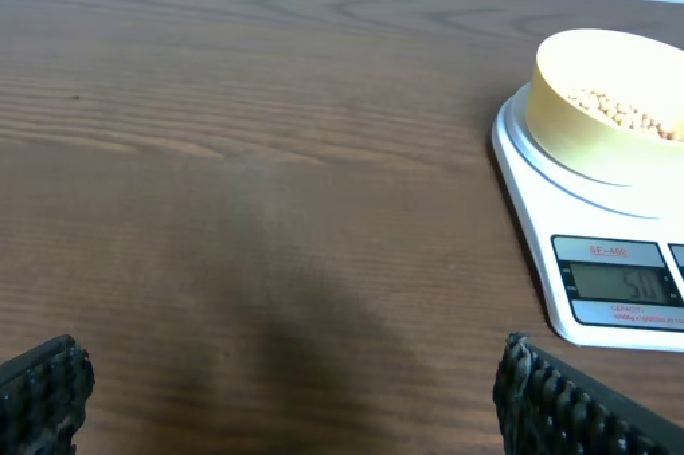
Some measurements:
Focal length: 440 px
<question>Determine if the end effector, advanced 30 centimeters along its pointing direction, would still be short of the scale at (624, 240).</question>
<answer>no</answer>
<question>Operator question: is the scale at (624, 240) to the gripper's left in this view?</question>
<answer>no</answer>
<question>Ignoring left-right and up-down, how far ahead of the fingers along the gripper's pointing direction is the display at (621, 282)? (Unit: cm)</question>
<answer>13 centimeters.</answer>
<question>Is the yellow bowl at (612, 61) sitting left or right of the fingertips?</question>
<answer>right</answer>
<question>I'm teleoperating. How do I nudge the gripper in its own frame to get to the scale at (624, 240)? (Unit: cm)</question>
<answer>Go 20 centimeters right, 6 centimeters down and 16 centimeters forward.</answer>
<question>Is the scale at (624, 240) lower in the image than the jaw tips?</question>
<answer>No.</answer>
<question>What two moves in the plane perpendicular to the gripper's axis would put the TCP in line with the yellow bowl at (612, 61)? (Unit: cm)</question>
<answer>It's 23 centimeters right and 3 centimeters up.</answer>
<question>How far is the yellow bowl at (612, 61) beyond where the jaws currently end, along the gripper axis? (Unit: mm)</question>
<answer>About 257 millimeters.</answer>
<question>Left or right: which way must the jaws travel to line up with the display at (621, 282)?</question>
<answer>The answer is right.</answer>
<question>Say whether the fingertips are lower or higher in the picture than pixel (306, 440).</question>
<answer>In the picture, the fingertips appear higher than pixel (306, 440).</answer>
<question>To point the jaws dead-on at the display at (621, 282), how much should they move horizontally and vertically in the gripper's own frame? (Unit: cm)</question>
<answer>You'd move 18 centimeters right and 7 centimeters down.</answer>
